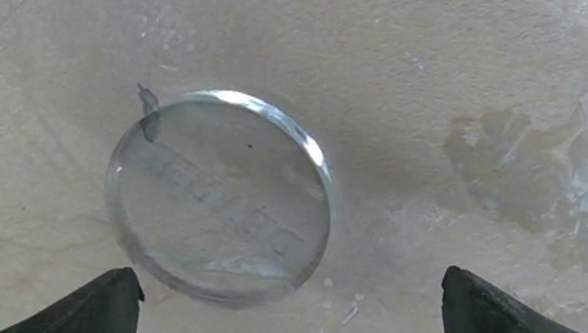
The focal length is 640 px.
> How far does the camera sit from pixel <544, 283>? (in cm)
Approx. 17.2 centimetres
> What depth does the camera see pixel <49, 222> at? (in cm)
Approx. 19.4 centimetres
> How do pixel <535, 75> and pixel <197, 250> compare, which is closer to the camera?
Pixel <535, 75>
